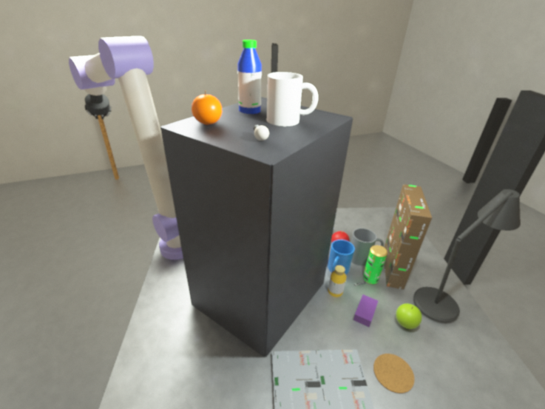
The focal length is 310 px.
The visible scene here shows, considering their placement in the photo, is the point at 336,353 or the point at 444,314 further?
the point at 444,314

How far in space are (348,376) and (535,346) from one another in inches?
73.78

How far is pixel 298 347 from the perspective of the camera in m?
0.85

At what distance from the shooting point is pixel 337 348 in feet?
2.78

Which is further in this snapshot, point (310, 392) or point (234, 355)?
point (234, 355)

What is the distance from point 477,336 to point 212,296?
0.77 meters

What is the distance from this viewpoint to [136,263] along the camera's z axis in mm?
2382

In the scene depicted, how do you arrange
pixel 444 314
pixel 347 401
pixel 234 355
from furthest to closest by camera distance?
pixel 444 314 > pixel 234 355 > pixel 347 401

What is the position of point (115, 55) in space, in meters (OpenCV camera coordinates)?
(-0.416, -0.394, 0.819)

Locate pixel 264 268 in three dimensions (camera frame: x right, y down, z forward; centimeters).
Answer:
(-1.7, 13.3, 64.4)

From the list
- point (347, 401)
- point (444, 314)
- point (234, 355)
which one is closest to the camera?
point (347, 401)

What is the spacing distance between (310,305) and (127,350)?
535 mm

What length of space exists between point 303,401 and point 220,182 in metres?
0.55

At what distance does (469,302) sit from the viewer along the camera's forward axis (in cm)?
99.6

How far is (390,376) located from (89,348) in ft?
5.75

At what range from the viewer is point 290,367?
0.79m

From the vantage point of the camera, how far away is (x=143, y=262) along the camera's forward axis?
2398mm

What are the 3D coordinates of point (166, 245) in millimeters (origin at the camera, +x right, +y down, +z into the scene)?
(-388, 150, 1129)

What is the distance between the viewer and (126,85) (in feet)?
2.88

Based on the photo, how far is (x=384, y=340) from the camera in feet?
2.86

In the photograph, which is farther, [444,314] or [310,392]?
[444,314]

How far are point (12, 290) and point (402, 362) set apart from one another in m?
2.52

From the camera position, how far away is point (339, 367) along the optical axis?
789 mm
